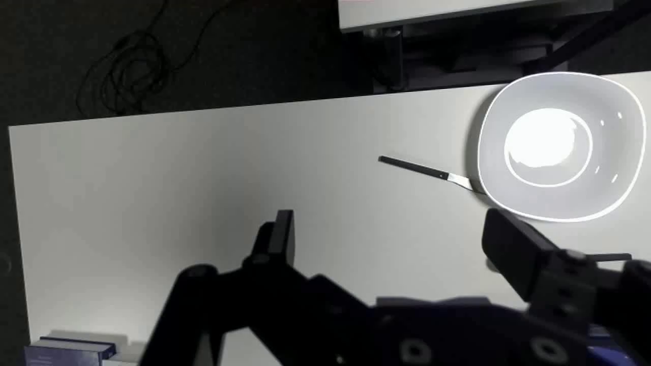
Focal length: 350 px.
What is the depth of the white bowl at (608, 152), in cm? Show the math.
Real size: about 21.8 cm
Edges: (561, 72), (561, 222)
Size in the image = 222 - 72 = 150 px
Depth = focal length * real size / size in the image = 350 * 21.8 / 150 = 50.9 cm
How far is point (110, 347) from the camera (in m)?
0.73
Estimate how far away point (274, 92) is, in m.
1.39
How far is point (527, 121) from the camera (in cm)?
53.9
